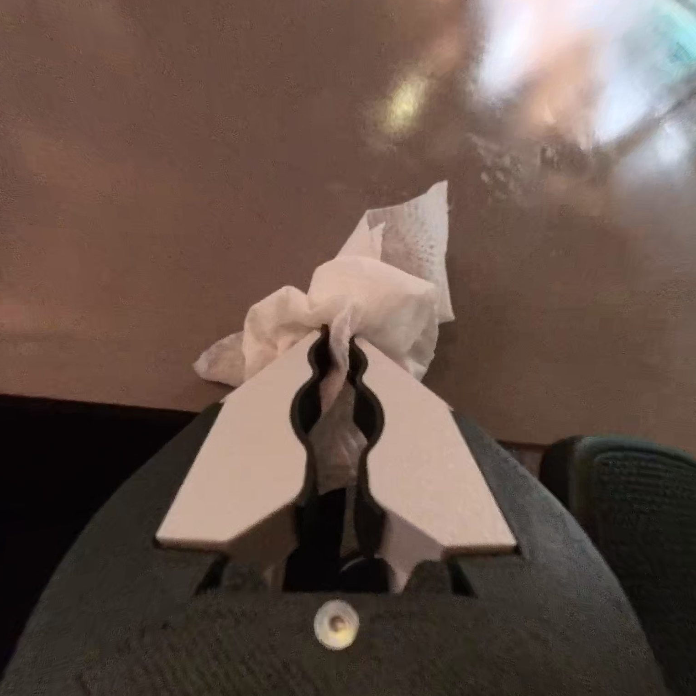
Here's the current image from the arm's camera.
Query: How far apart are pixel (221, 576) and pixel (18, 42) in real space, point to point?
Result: They're about 212 mm apart.
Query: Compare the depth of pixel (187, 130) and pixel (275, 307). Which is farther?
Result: I think pixel (187, 130).
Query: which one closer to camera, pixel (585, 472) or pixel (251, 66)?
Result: The closer one is pixel (585, 472).
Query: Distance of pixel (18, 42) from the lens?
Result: The depth is 149 mm.
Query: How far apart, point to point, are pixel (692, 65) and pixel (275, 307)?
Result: Somewhere around 511 mm.
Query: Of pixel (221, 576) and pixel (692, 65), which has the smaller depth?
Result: pixel (221, 576)
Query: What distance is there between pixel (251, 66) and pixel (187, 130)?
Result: My estimate is 54 mm.
